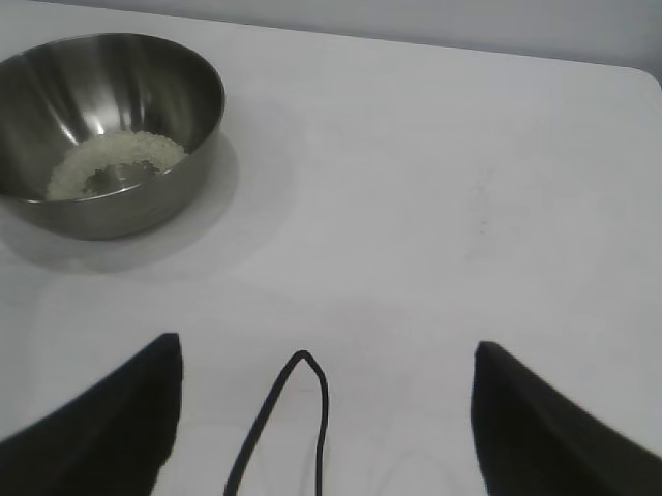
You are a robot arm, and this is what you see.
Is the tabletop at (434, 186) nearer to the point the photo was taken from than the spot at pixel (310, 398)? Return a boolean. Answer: False
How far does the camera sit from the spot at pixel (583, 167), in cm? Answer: 51.0
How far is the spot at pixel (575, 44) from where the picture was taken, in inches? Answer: 26.4
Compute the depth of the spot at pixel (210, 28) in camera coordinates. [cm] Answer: 69.3
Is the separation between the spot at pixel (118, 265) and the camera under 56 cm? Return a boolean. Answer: True
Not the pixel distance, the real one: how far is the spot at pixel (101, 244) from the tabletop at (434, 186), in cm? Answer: 28.9
